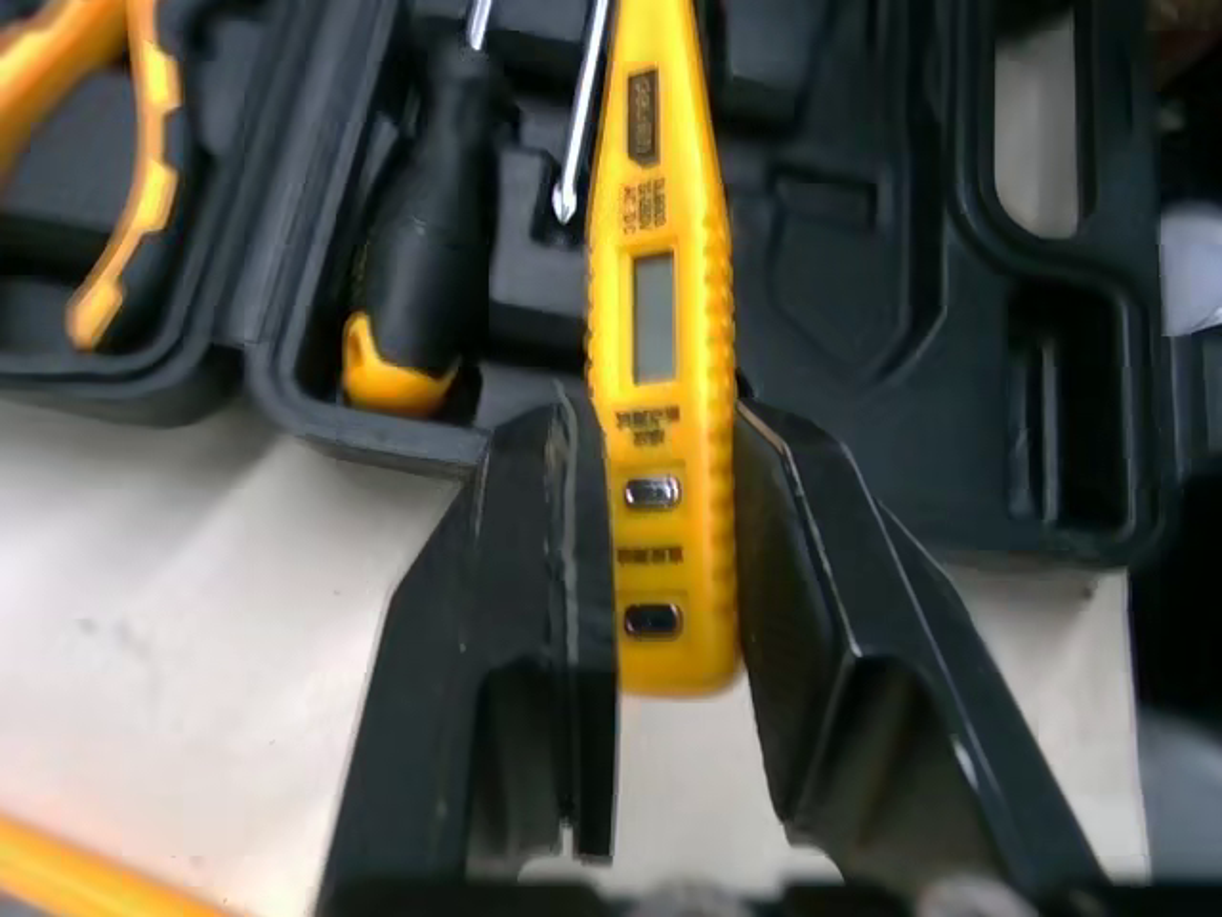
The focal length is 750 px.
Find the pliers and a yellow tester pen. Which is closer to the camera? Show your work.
Pliers: pixel (52, 48), depth ≈ 16.2 cm
Yellow tester pen: pixel (659, 228), depth ≈ 9.5 cm
Depths: 9.5 < 16.2
Answer: yellow tester pen
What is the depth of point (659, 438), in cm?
8.8
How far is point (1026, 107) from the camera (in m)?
0.20
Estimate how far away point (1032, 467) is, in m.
0.16
